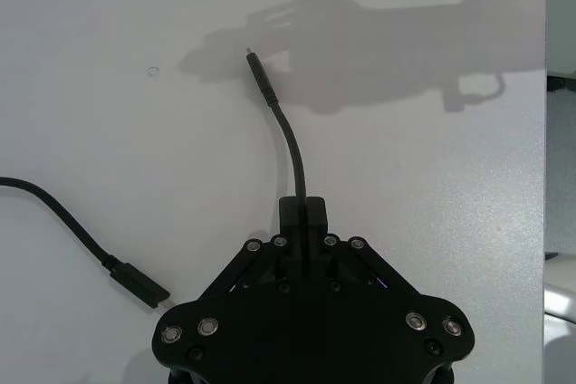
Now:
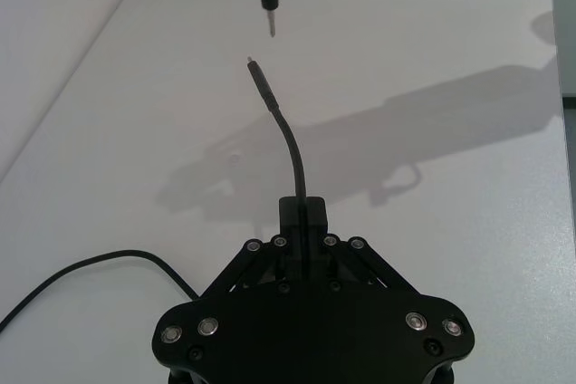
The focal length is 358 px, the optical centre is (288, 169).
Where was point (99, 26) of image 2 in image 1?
out of view
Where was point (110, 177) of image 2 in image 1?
out of view
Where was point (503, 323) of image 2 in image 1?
[461, 291]
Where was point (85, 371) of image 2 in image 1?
out of view
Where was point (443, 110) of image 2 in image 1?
[420, 44]
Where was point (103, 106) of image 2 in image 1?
out of view
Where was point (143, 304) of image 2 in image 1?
[15, 248]
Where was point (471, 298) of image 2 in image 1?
[430, 261]
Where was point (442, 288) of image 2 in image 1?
[399, 248]
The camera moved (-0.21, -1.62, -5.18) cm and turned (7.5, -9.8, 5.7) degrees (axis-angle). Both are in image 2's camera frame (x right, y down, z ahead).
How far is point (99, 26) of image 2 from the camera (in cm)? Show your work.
Same point in image 1: out of view, so can't triangulate
Depth ≈ 51.2 cm
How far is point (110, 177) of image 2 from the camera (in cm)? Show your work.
Same point in image 1: out of view, so can't triangulate
Depth ≈ 31.8 cm
